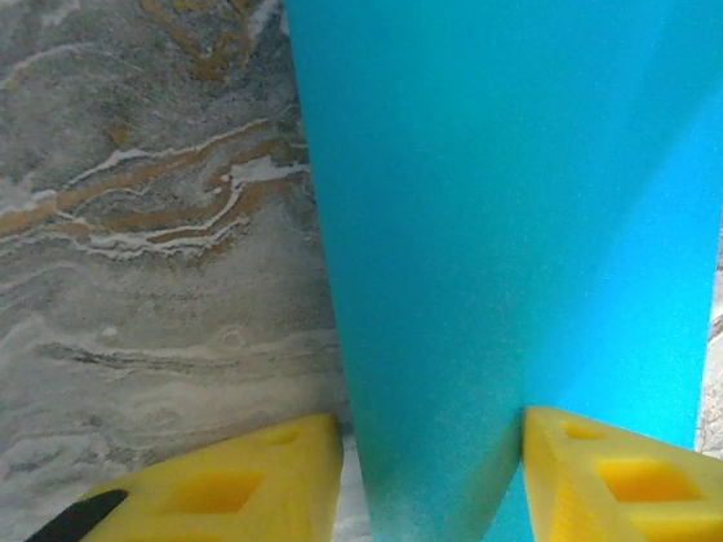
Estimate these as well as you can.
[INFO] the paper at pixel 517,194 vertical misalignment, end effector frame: 4 cm up
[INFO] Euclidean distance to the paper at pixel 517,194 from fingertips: 5 cm
